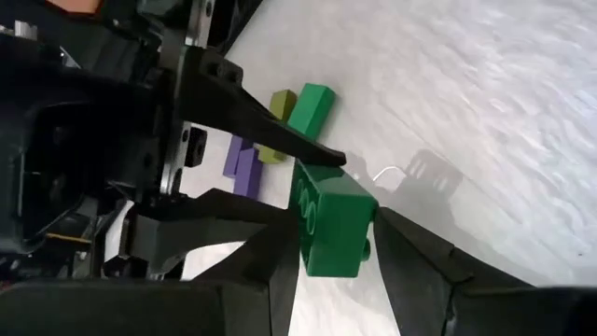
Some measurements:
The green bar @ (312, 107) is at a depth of 10in.
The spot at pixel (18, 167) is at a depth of 3in.
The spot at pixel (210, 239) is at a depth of 6in.
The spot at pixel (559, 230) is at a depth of 6in.
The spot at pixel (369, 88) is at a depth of 10in.
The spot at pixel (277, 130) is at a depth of 5in.
